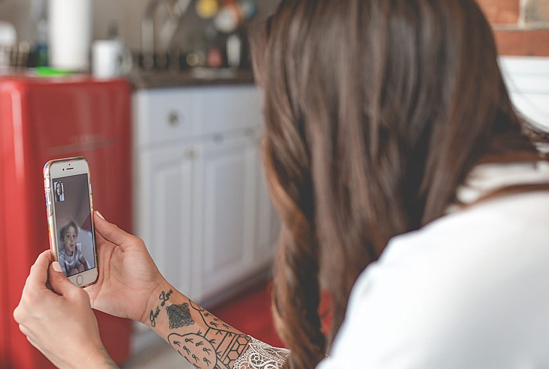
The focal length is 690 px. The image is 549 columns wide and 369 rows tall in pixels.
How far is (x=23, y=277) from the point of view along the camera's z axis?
4.91 feet

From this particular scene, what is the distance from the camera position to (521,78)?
1.51m

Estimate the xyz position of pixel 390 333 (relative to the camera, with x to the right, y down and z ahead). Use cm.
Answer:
(8, 11, 50)

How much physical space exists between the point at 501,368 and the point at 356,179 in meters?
0.18

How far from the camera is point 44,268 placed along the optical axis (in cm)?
67

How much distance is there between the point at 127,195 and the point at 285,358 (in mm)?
1075

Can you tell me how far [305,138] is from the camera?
626 mm

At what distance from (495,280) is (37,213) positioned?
4.15 ft

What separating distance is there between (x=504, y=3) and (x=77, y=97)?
3.22 ft

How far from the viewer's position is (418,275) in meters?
0.51

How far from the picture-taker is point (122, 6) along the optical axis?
2616 mm

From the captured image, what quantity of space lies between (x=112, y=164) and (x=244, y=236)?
2.71 feet

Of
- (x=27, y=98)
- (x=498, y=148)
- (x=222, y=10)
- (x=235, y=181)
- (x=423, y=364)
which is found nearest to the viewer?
(x=423, y=364)

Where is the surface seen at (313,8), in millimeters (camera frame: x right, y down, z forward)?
(33, -151, 595)

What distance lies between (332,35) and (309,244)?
0.20 meters

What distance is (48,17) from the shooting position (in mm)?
2238

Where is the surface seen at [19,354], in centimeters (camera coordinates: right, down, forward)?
(-61, 41, 162)

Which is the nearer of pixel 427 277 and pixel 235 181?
pixel 427 277

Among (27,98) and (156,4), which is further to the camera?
(156,4)

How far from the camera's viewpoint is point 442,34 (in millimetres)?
563

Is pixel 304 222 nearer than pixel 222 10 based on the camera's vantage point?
Yes

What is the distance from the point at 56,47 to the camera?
6.79 ft

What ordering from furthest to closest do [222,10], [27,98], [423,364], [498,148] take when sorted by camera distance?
[222,10]
[27,98]
[498,148]
[423,364]
